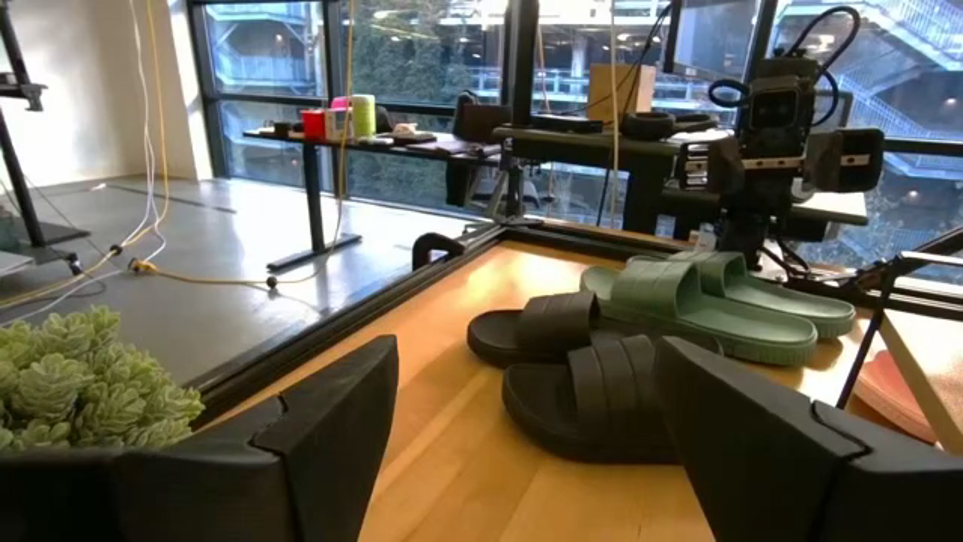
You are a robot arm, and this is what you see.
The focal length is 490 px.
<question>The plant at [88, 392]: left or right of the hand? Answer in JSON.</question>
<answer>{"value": "left"}</answer>
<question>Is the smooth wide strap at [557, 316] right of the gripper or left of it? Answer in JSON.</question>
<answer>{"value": "right"}</answer>
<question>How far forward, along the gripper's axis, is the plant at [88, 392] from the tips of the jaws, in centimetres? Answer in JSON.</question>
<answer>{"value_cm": 8.7}</answer>
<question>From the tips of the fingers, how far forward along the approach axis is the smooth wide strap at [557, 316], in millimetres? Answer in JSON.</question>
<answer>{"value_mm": 314}</answer>
